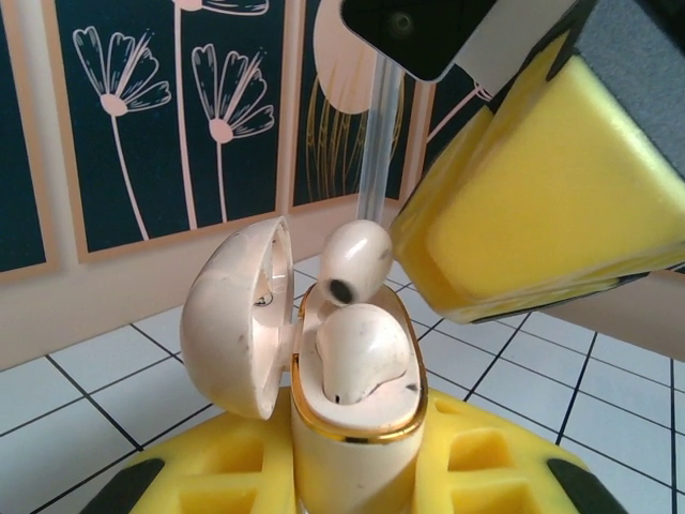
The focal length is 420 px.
How far back from the cream earbud at (359, 260) is pixel (250, 74) along the optical axis? A rough figure will do.
517 millimeters

Depth estimate for pixel (563, 420), please. A rough figure will do.
473 millimeters

Give the 3D distance separating the charging case at (353, 428) and the lid at (236, 321). A rough figure will do.
22 millimeters

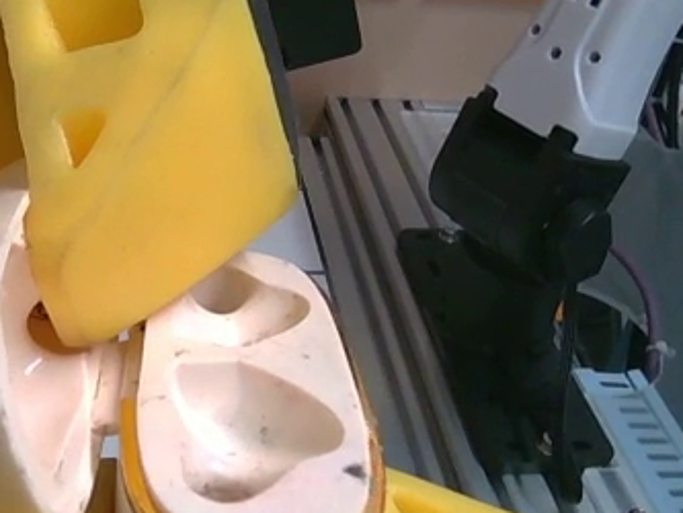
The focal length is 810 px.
How far back from the charging case at (230, 477) is pixel (681, 493) along the optical axis? A rough figure will do.
375 millimeters

Depth estimate for pixel (58, 101), please. A rough figure will do.
74 millimeters

Give the 3D distance separating pixel (681, 493) and the charging case at (230, 477). A rough figure will do.
428 millimeters

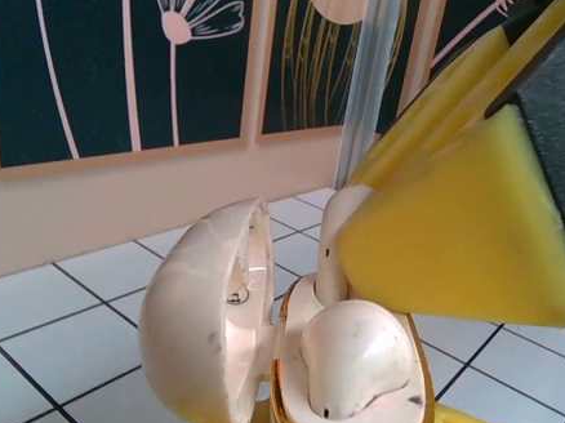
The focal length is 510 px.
How far back from pixel (543, 31) is pixel (305, 26) along the optical axis? A rough figure will do.
663 millimeters

Depth estimate for pixel (330, 17), please. A rough figure will do.
783 millimeters

Give the 3D distance separating pixel (305, 26) and pixel (551, 130). A rough figure will do.
723 millimeters

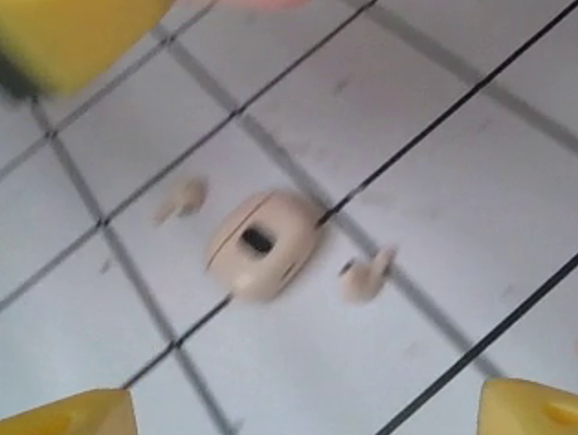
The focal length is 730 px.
Depth estimate for pixel (393, 351), please. A rough figure will do.
310 millimeters

Give the 3D distance separating pixel (415, 167) and pixel (476, 351). A rough figure will do.
97 millimeters

